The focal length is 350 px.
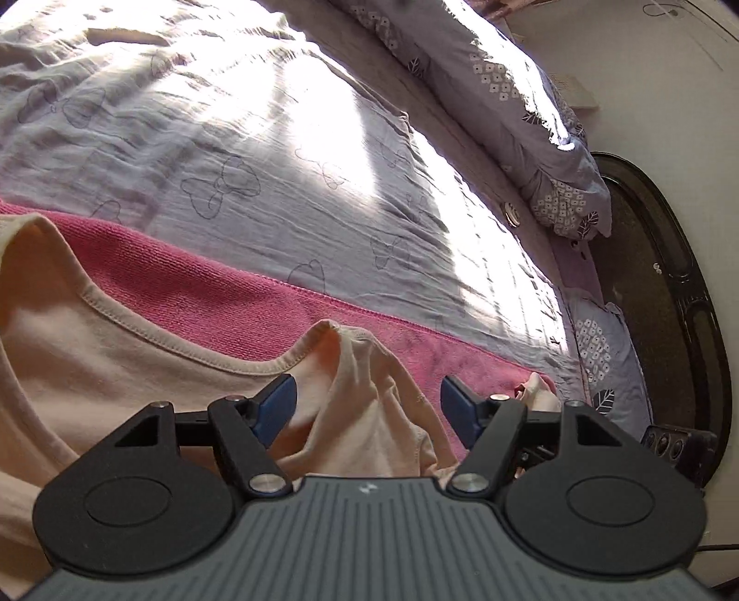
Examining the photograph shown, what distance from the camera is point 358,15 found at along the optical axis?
0.454 meters

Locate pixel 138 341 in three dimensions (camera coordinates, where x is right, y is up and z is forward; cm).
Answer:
(-9.5, -1.6, 11.7)

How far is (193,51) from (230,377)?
0.243m

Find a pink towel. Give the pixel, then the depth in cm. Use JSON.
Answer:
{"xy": [222, 305], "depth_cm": 15.7}

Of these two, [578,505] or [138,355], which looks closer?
[578,505]

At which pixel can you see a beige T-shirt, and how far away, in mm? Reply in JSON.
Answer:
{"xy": [116, 352], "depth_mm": 108}

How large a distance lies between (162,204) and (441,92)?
2.139ft

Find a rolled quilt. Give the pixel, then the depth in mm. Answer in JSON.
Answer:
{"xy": [508, 93], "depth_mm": 584}

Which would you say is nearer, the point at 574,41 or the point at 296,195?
the point at 296,195

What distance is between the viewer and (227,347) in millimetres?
152

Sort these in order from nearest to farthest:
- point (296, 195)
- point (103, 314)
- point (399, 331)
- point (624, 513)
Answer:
point (624, 513), point (103, 314), point (296, 195), point (399, 331)

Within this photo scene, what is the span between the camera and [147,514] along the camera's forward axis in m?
0.045

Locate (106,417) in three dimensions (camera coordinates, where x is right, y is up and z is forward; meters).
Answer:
(-0.099, -0.044, 0.096)

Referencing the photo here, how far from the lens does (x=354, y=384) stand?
0.158 metres

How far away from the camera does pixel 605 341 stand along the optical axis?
0.798 metres

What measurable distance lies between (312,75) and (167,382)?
12.81 inches

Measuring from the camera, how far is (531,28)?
1.446 m

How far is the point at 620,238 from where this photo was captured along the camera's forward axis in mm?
1045

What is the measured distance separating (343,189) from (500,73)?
1.791 feet

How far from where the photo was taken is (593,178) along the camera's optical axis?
0.830 m
